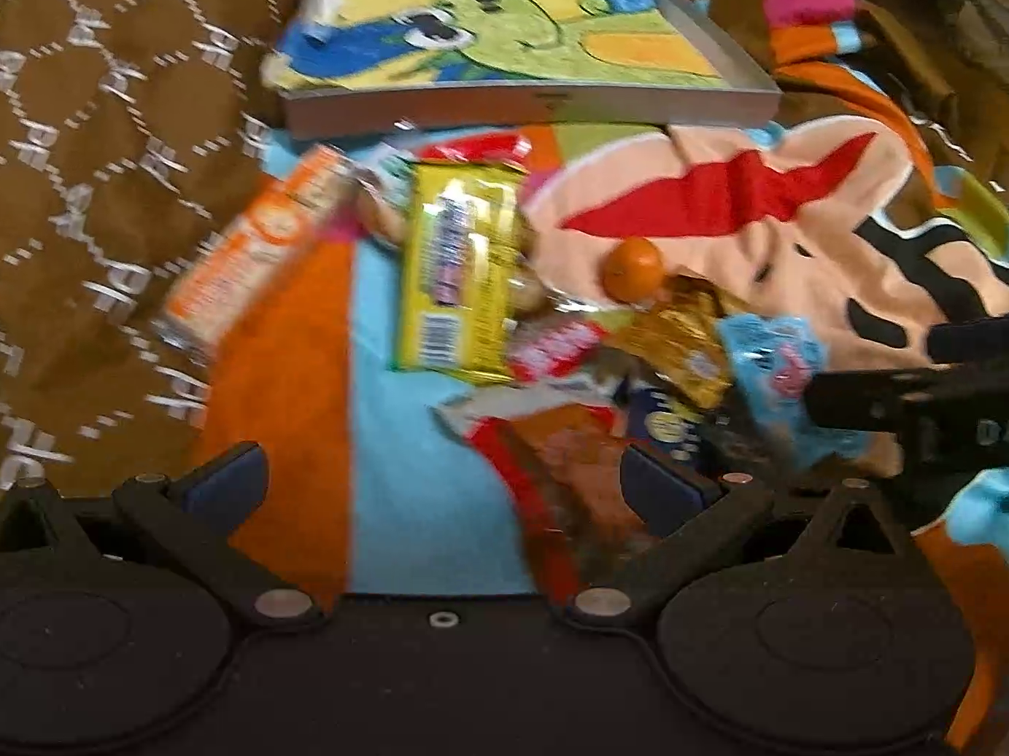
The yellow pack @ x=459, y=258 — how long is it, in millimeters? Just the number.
100
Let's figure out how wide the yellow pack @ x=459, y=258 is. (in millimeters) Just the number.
50
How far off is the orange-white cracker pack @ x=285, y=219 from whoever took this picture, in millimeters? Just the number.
256
